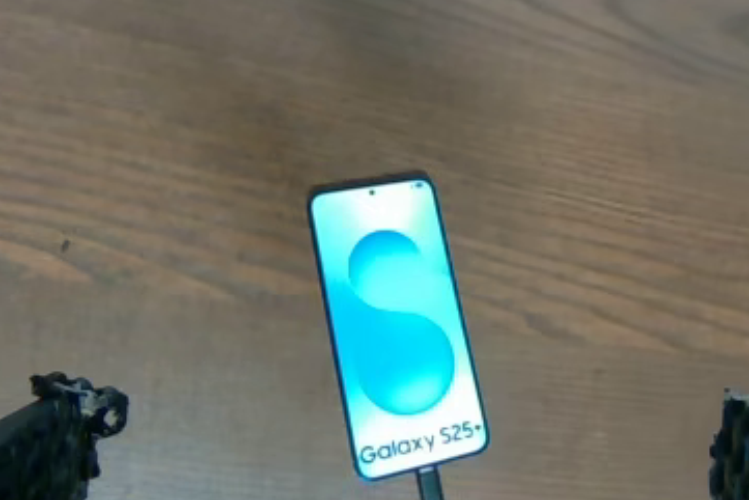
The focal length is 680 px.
The approach-axis offset between the TCP and the phone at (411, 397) is 212 millimeters.
